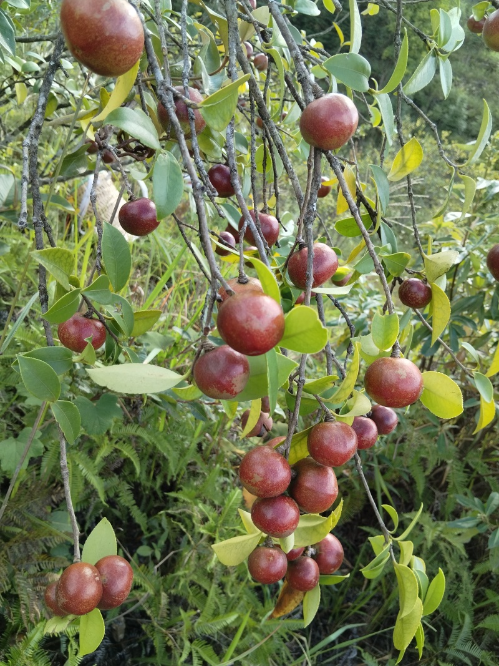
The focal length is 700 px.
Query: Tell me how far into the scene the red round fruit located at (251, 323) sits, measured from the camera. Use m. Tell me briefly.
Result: Somewhere near 0.357 metres.
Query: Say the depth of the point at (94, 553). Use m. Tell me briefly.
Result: 0.511 metres from the camera.
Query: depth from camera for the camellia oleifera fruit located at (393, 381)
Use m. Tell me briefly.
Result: Depth: 0.459 metres.
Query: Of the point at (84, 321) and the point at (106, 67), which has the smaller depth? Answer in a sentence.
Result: The point at (106, 67) is closer.
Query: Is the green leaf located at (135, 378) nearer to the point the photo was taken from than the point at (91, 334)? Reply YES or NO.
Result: YES
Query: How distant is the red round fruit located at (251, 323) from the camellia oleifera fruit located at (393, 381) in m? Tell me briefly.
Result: Looks like 0.143 metres.
